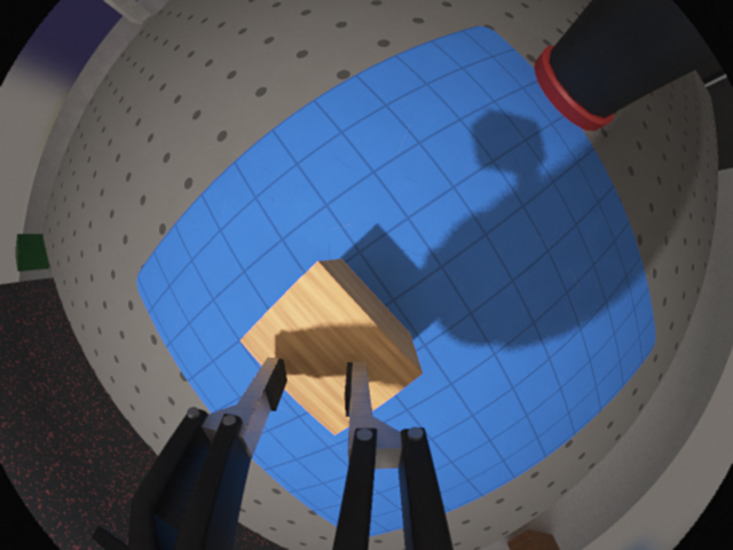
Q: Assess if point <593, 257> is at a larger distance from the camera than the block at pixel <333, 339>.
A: yes
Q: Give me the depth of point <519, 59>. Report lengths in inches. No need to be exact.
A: 6 inches
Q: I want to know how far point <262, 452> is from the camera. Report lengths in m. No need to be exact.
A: 0.19 meters
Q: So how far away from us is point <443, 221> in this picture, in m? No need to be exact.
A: 0.16 meters
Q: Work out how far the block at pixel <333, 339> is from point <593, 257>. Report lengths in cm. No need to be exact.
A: 21 centimeters
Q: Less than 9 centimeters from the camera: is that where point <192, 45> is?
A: no
